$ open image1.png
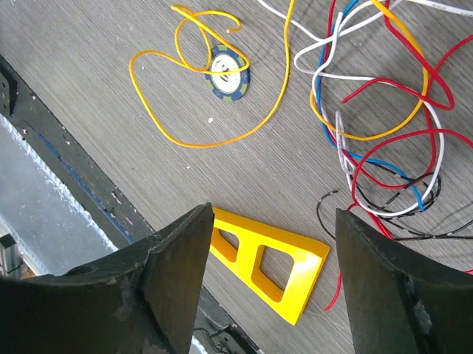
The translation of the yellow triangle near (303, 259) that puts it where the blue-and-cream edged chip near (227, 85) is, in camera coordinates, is 2 inches to the left, 5 inches up and 1 inch back.
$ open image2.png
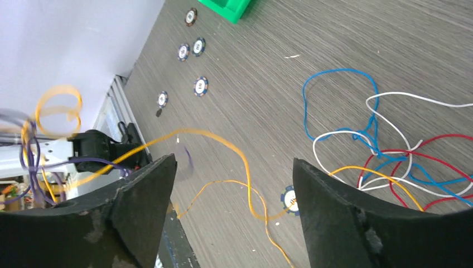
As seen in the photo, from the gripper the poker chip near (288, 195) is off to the right.
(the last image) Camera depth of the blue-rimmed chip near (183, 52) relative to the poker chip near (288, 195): farther.
